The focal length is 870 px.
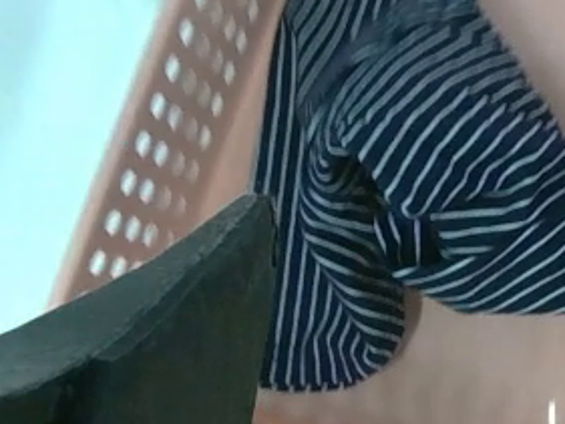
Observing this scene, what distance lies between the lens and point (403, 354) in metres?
0.362

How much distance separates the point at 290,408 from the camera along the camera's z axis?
371mm

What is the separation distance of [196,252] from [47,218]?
0.304 meters

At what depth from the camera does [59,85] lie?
419mm

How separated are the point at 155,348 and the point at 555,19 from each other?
0.321m

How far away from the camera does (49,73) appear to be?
0.421m

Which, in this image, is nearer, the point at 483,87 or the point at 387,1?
the point at 483,87

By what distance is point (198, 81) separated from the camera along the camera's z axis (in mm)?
351

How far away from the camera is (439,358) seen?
14.11 inches

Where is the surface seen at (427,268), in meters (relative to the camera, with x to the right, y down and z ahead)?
(0.048, 0.019, 0.287)

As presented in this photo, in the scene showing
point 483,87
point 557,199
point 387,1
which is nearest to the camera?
point 557,199

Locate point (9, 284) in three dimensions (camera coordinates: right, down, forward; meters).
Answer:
(-0.114, 0.029, 0.408)

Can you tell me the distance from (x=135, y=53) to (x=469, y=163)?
19.5 centimetres

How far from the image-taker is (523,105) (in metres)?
0.303

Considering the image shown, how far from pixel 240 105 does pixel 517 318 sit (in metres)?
0.151

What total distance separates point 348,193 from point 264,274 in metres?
0.159

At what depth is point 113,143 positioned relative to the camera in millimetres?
315

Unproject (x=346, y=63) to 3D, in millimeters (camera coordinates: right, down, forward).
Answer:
(24, -53, 309)

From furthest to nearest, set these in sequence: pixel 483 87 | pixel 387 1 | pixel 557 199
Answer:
1. pixel 387 1
2. pixel 483 87
3. pixel 557 199

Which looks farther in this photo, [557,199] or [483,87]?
[483,87]

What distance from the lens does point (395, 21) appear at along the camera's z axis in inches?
12.89
